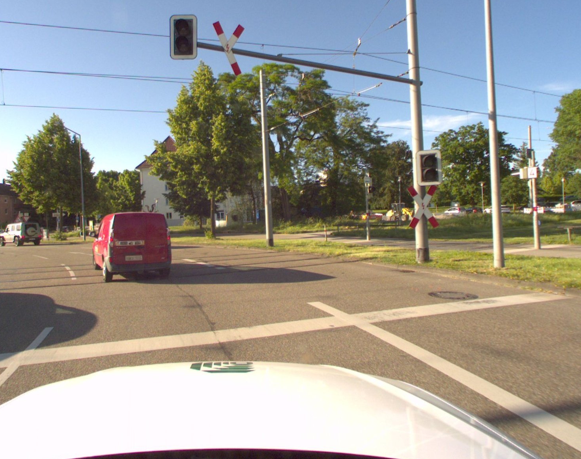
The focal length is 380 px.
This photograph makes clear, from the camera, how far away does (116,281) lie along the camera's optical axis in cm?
900

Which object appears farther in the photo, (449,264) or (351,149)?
(351,149)

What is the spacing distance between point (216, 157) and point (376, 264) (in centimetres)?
1232

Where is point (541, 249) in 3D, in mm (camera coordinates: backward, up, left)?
(-15243, -624, -8419)

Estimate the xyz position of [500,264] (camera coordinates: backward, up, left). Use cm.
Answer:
(-1042, -82, -488)

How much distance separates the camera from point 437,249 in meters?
16.4

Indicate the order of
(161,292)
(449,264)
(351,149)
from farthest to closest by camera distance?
(351,149) → (449,264) → (161,292)

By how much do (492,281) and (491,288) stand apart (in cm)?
106

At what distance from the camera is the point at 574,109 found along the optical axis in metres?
84.1

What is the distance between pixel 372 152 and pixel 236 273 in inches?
1268

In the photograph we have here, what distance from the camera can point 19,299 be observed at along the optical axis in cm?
682

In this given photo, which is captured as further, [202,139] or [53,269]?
[202,139]

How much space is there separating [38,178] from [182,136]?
57.0 ft

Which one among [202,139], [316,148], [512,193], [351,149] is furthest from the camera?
[512,193]

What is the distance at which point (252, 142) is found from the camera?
23.8 m

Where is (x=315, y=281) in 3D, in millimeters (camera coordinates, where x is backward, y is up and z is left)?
(-9088, -1164, -498)

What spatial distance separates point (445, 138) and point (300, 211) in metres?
44.2

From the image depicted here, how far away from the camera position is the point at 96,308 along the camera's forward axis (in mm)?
6231

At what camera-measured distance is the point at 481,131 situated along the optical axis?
74.2m

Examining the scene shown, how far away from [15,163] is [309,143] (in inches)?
1090

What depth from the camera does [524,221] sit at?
31478mm

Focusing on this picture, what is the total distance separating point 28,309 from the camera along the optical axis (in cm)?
601

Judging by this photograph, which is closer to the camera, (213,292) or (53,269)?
(213,292)
